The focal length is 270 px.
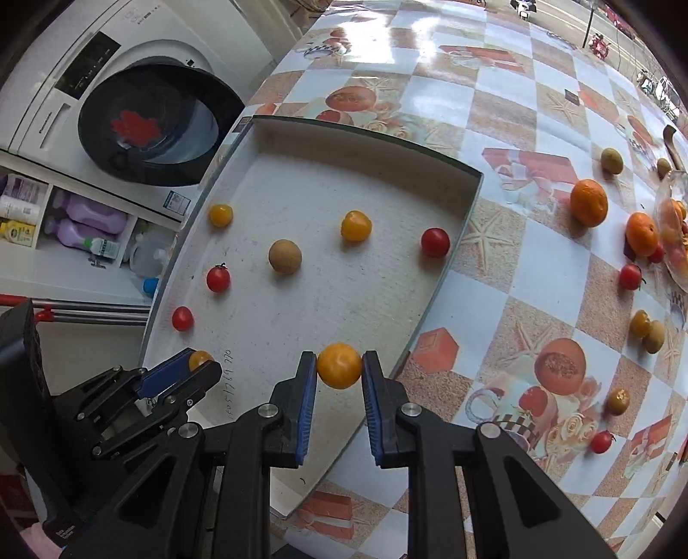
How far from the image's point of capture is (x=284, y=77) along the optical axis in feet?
0.798

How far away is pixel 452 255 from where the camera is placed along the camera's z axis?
0.139 metres

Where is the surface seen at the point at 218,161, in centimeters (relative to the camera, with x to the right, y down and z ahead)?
(-13.6, -15.1, 25.3)

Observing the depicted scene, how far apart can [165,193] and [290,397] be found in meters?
0.934

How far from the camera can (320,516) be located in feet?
0.560

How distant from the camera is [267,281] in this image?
8.07 inches

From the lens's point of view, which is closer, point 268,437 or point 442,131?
point 268,437

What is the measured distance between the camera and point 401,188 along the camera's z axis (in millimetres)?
183

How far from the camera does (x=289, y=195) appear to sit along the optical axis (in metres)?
0.210

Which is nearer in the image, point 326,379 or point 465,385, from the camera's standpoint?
point 326,379

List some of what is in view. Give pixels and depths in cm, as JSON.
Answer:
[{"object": "washing machine", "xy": [141, 124], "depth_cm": 36.4}]

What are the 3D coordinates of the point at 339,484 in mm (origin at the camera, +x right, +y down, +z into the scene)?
(2, 154, 173)

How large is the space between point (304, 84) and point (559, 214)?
0.288 meters

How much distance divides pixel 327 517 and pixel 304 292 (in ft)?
0.651

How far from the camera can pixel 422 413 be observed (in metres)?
0.075

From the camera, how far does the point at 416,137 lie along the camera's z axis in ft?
0.609

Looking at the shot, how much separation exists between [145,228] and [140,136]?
44.7 centimetres
